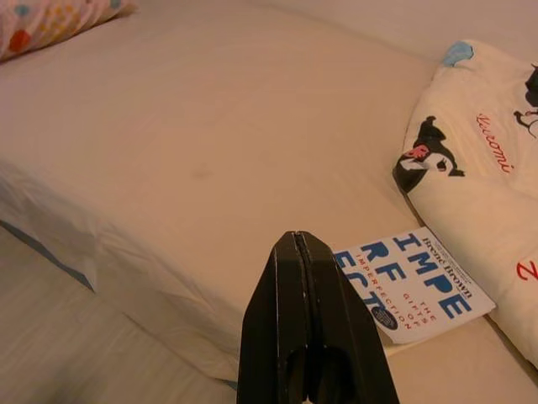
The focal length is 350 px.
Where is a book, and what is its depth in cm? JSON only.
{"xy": [415, 286], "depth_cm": 41.6}
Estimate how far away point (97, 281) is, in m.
0.523
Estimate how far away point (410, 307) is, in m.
0.395
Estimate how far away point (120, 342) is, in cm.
77.9
